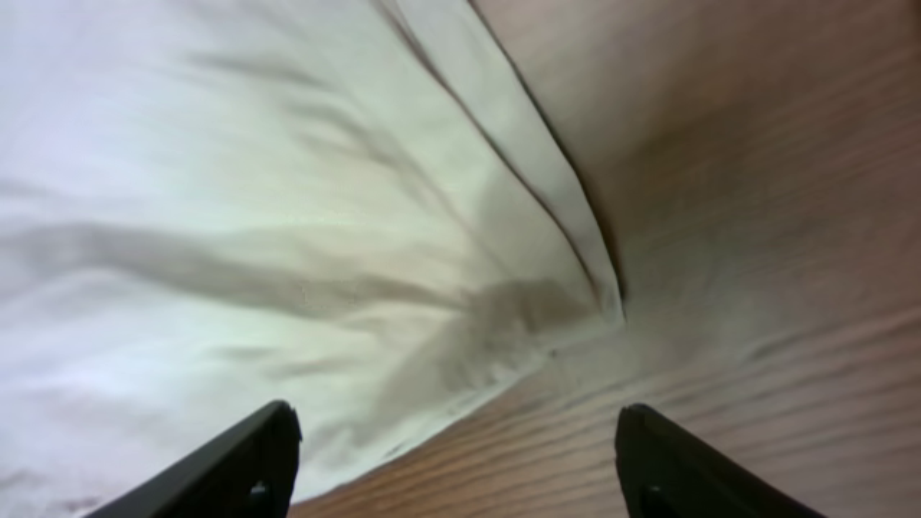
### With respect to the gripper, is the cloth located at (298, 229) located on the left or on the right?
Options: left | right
left

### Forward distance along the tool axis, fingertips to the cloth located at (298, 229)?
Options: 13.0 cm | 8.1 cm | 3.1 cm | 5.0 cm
13.0 cm

